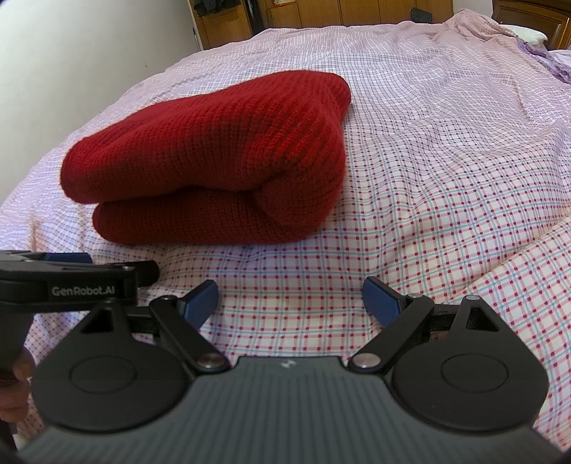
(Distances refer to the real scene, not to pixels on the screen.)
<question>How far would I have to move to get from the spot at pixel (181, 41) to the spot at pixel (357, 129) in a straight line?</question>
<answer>351.5 cm</answer>
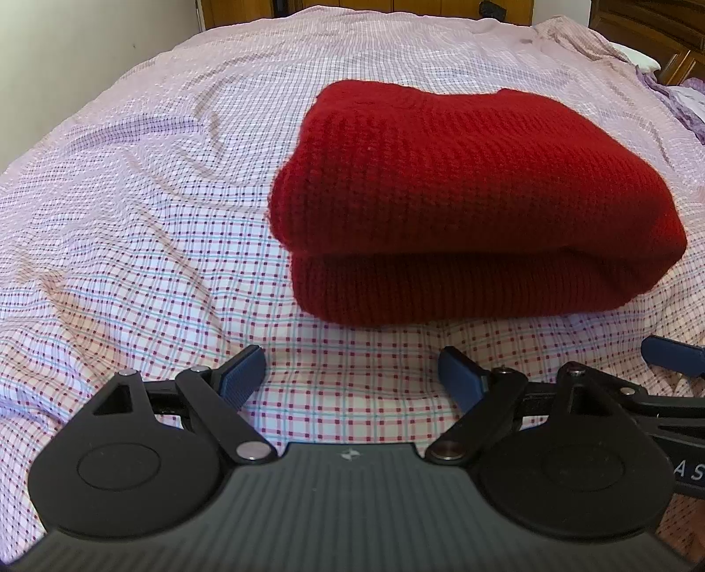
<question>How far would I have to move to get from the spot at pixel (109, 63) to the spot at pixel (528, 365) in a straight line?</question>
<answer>273.8 cm</answer>
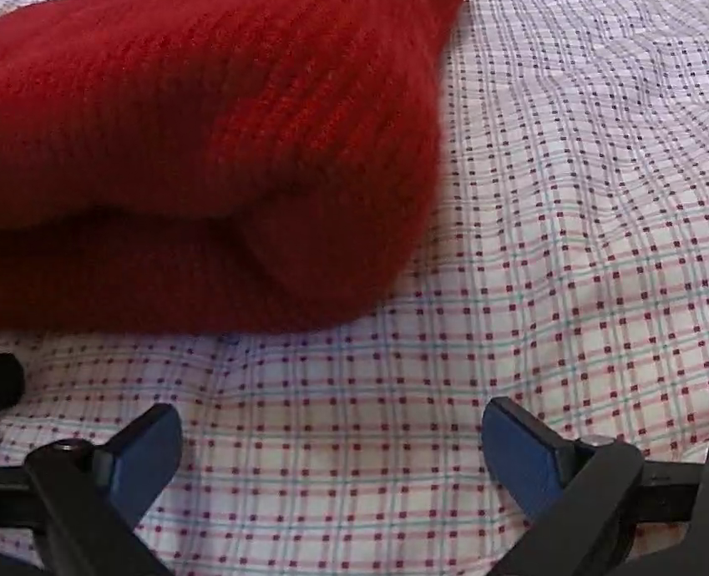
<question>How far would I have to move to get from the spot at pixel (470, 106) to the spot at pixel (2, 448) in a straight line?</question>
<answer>21.2 cm</answer>
